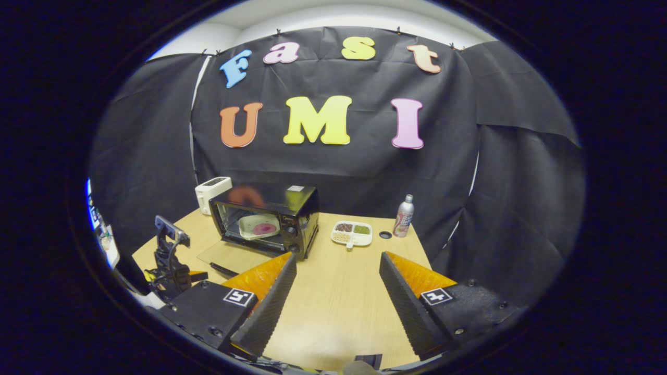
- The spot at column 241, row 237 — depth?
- Approx. 51.0 cm
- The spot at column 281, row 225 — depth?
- Approx. 44.2 cm
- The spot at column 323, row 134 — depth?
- Approx. 78.0 cm
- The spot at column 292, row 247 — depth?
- Approx. 46.6 cm
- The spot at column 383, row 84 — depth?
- Approx. 64.5 cm
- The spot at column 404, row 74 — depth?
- Approx. 60.1 cm
